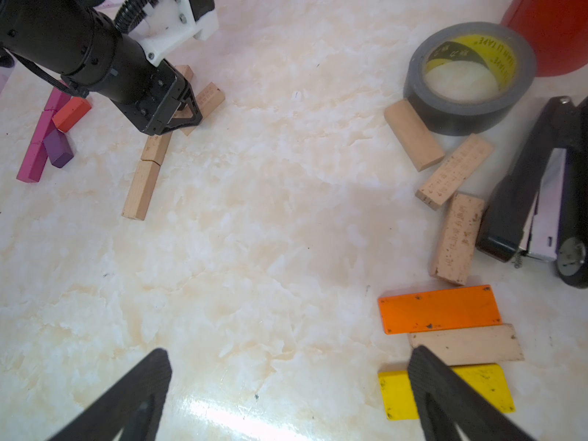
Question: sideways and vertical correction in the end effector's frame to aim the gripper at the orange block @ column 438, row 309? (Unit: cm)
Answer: 12.8 centimeters to the right, 6.7 centimeters down

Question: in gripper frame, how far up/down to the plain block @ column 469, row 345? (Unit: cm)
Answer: 8.2 centimeters down

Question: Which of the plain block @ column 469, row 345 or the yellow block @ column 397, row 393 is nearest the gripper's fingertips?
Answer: the yellow block

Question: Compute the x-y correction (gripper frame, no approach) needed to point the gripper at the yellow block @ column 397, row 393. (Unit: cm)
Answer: 8.9 centimeters to the right, 11.6 centimeters down

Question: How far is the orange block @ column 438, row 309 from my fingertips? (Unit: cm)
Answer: about 17.2 centimeters

